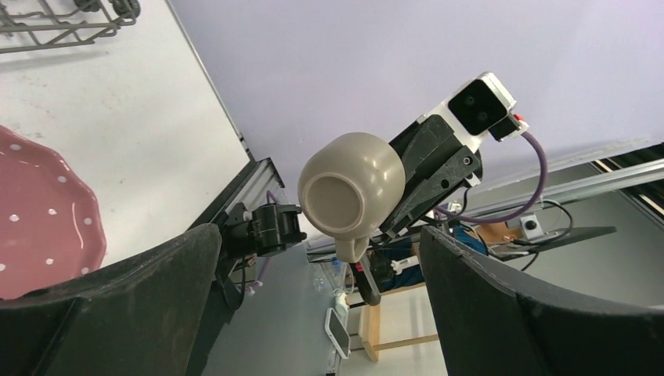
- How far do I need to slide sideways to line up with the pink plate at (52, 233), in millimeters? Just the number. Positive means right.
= -256
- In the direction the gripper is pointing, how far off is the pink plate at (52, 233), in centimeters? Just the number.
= 8.4
